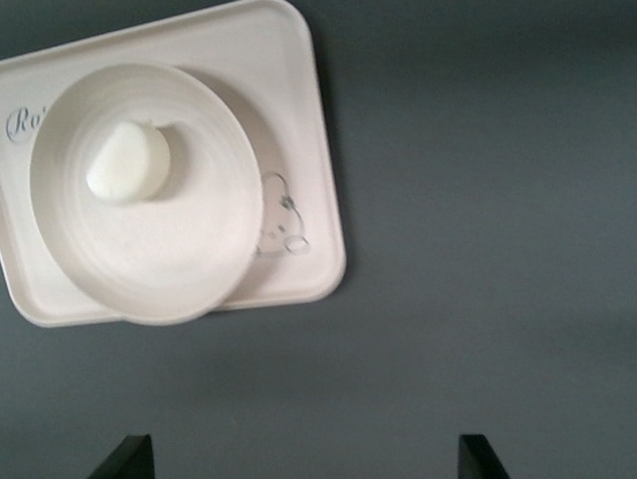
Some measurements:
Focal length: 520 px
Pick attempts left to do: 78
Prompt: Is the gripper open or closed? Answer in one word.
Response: Open

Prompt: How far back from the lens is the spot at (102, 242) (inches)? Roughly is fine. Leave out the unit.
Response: 17

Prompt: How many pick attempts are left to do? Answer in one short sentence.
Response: There are 78 pick attempts left to do.

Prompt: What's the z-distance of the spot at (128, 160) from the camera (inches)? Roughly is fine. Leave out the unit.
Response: 15

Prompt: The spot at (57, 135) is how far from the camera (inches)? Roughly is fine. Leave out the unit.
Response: 16

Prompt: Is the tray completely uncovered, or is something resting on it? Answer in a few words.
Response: Something is resting on it

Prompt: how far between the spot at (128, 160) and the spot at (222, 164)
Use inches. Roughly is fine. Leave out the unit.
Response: 3

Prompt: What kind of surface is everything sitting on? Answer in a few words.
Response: A plain dark grey surface

